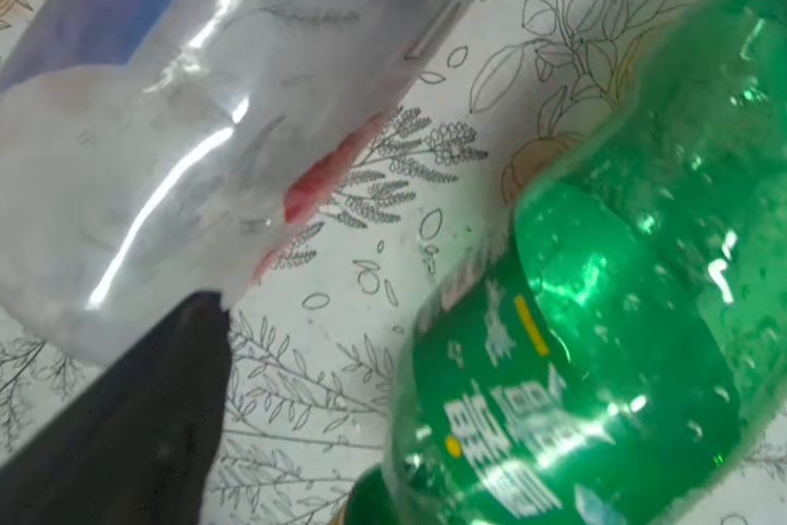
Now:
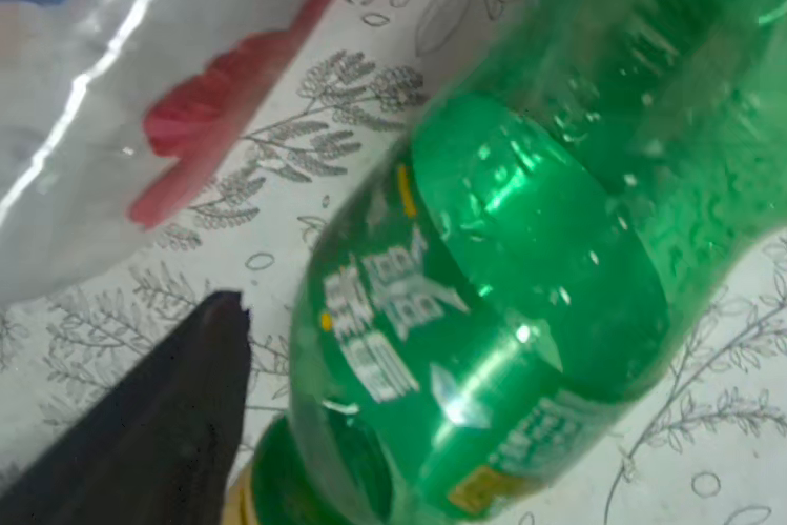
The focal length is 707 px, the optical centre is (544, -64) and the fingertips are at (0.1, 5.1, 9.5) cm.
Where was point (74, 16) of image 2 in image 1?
[201, 94]
